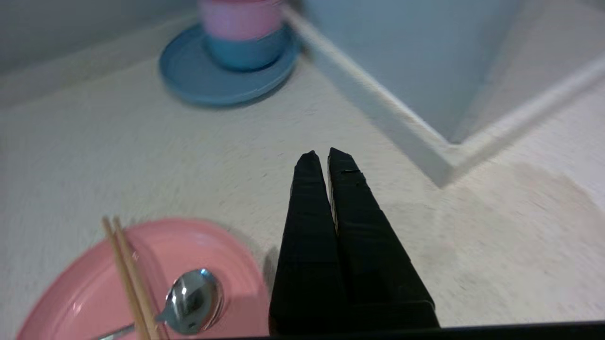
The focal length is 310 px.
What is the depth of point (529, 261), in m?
0.297
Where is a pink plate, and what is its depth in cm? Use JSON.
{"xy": [151, 279], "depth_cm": 29.1}
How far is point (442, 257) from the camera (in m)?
0.301
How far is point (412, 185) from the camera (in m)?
0.343
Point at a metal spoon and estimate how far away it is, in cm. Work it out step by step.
Location: (188, 302)
Edges: (169, 289), (219, 314)
Apparent size = √((219 − 169)² + (314 − 289)²) = 56 px
True size ≈ 5.3 cm
Distance from the camera = focal length × true size / apparent size = 310 × 5.3 / 56 = 29.3 cm
